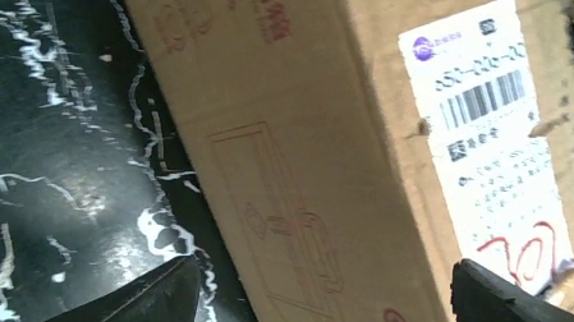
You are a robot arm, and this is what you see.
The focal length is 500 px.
I need to move sideways to line up with the white label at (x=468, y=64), and the move is 0.051 meters right.
Projected onto the approach axis, the distance from the fingertips to the white label comes to 0.072 meters.
